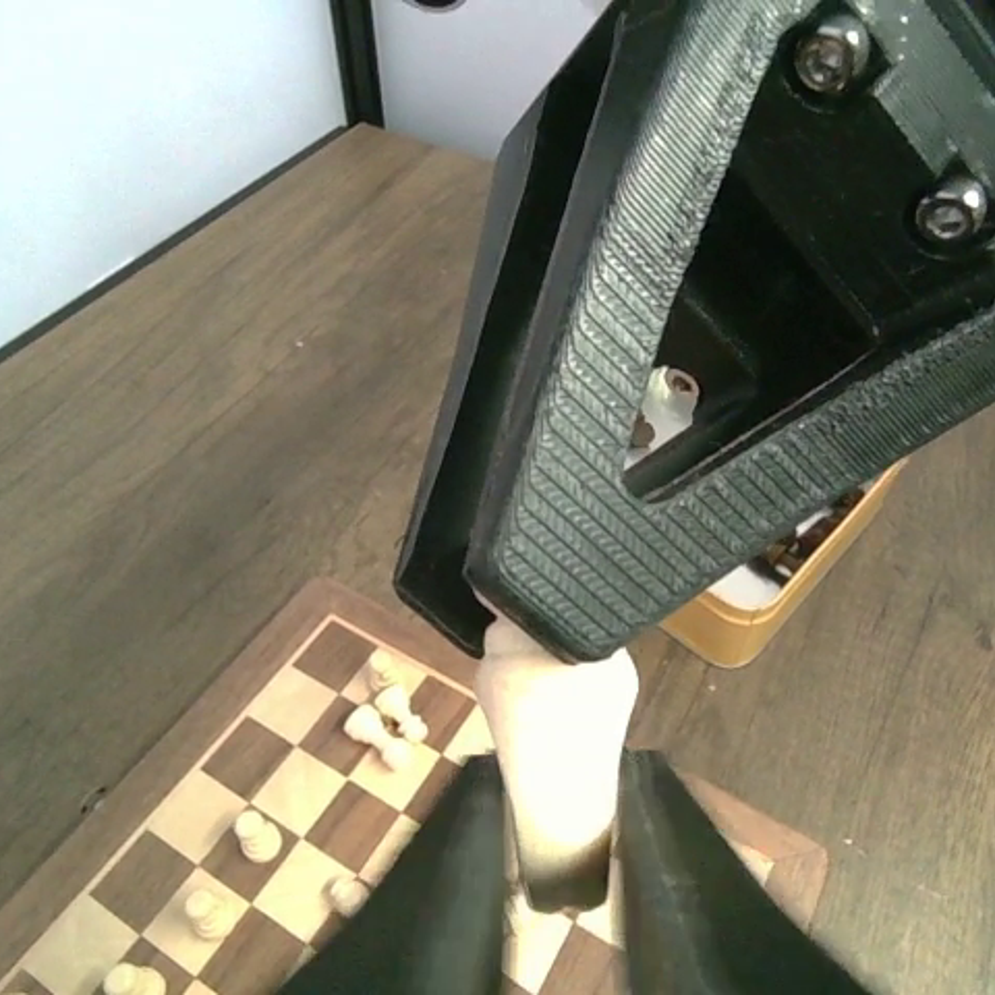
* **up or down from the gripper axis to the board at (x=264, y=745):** Down.
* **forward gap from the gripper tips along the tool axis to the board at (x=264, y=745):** 22.0 centimetres.
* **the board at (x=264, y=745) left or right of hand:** Left.
